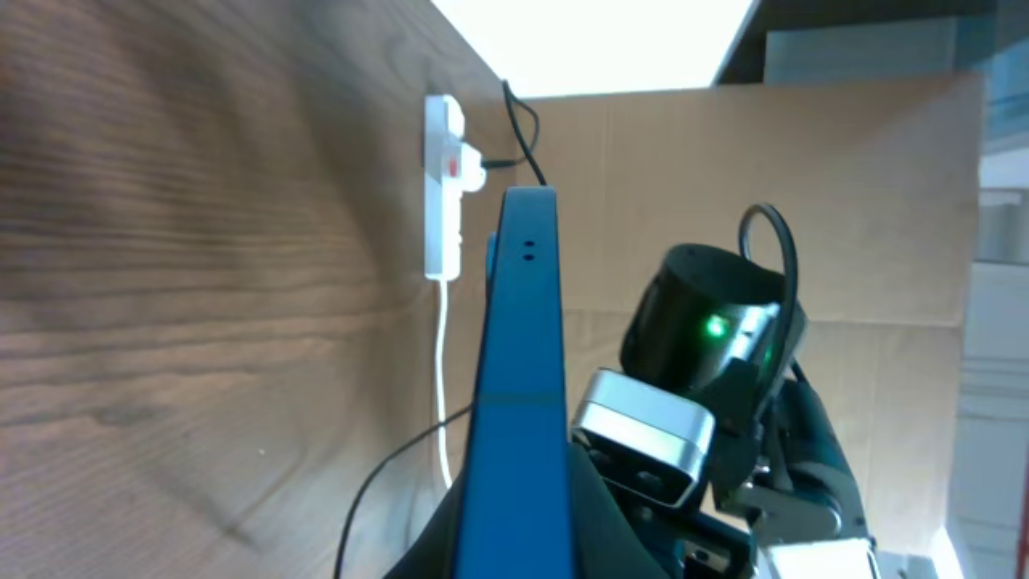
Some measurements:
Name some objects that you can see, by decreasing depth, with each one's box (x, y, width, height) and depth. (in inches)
1. brown cardboard sheet: [564, 310, 397, 243]; 35.3 in
2. brown cardboard sheet: [532, 76, 450, 250]; 33.8 in
3. white power strip: [424, 95, 62, 394]; 22.4 in

